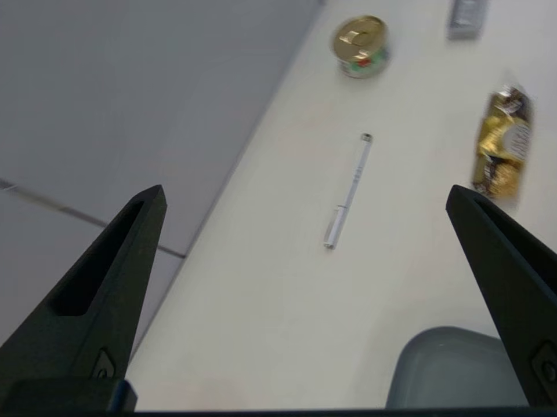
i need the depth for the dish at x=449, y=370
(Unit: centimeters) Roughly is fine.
31 centimeters
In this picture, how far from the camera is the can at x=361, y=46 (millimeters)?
440 millimeters
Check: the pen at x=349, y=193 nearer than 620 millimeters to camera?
yep
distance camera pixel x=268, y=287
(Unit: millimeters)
414 millimeters
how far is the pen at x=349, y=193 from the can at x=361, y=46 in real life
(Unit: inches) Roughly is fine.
7 inches
